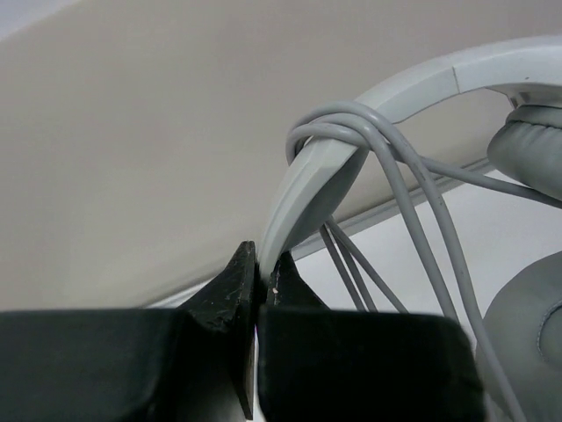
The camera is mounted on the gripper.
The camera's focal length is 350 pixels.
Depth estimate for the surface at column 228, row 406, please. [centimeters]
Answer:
Looks like 7.1 centimeters.
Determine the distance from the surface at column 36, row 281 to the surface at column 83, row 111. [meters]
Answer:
Roughly 0.335 meters.
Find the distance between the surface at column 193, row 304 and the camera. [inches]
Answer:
It's about 3.3 inches away.
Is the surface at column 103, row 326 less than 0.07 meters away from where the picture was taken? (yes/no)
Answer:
yes
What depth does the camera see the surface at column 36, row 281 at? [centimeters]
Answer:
56.6 centimeters, roughly.
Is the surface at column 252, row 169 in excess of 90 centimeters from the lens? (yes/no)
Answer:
no
